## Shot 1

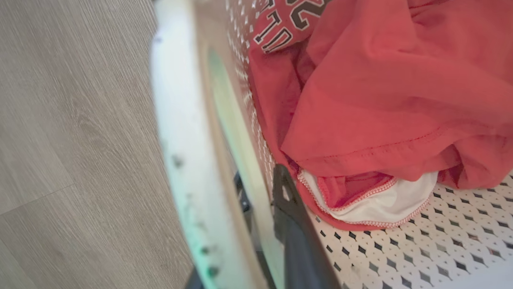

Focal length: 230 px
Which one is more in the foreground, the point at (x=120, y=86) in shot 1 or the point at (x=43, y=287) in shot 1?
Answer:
the point at (x=120, y=86) in shot 1
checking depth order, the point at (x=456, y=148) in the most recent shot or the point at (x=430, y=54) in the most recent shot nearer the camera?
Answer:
the point at (x=430, y=54) in the most recent shot
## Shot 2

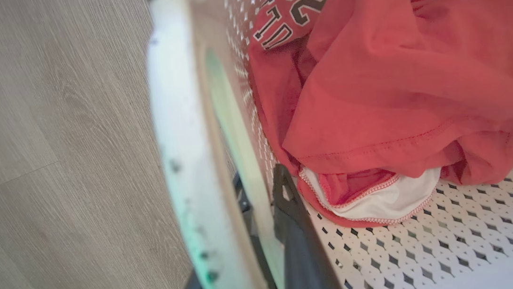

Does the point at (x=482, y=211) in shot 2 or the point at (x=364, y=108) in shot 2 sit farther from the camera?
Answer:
the point at (x=482, y=211) in shot 2
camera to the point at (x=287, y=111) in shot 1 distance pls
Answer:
0.154 m
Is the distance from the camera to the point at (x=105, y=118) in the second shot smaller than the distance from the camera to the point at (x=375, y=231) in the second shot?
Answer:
nope
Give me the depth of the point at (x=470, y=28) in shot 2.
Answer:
0.119 m
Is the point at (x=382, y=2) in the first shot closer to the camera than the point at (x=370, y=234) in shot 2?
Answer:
yep
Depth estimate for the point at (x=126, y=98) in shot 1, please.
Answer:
0.381 m
